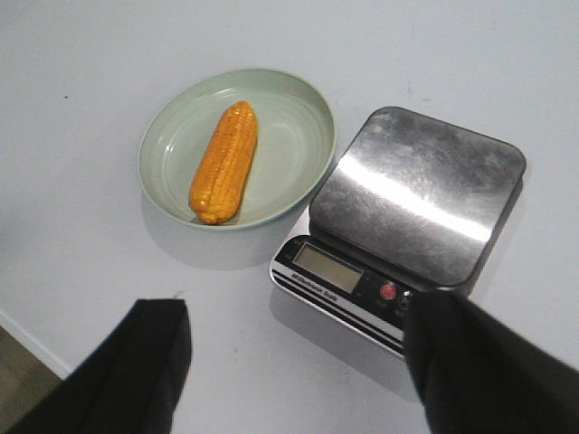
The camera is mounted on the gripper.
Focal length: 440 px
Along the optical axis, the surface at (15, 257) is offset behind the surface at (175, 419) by 4 in.
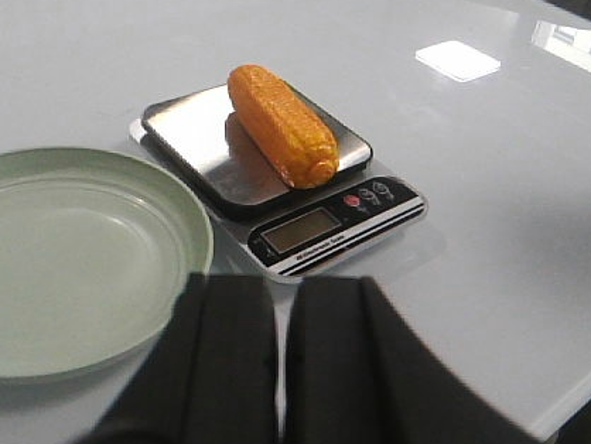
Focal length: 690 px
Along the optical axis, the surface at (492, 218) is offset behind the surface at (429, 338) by 4 in.
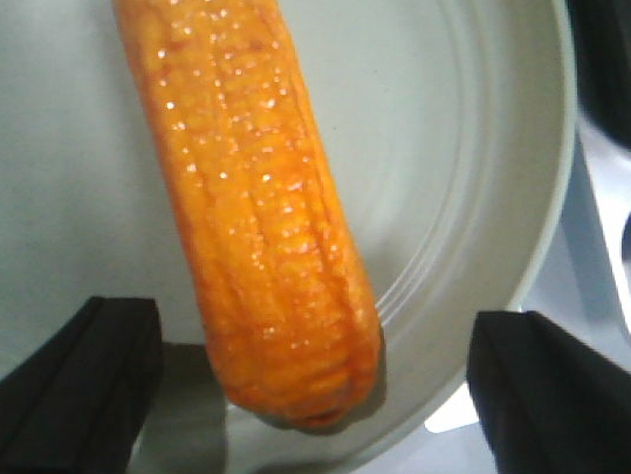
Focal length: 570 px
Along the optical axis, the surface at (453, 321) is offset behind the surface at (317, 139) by 1 in.
